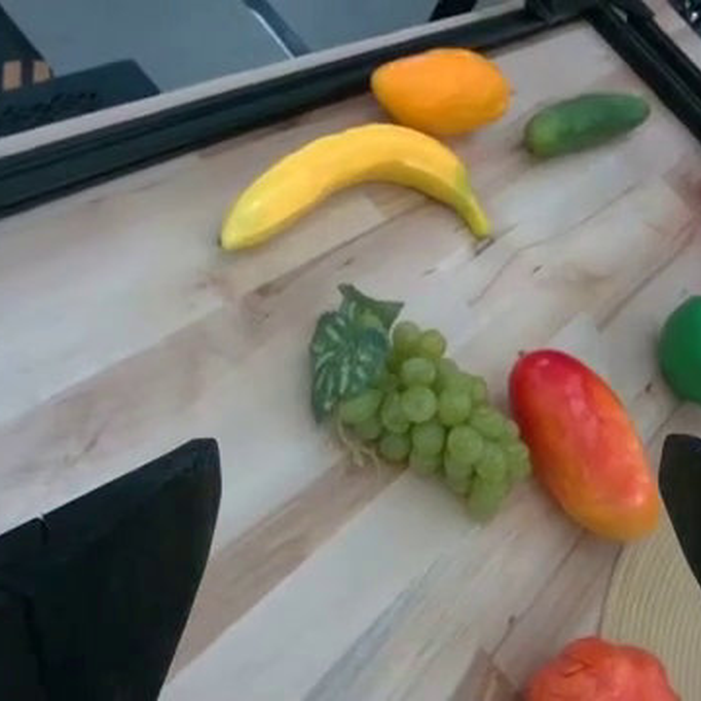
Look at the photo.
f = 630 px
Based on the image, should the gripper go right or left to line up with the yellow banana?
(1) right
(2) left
2
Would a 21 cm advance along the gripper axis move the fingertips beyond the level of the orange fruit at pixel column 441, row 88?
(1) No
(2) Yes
1
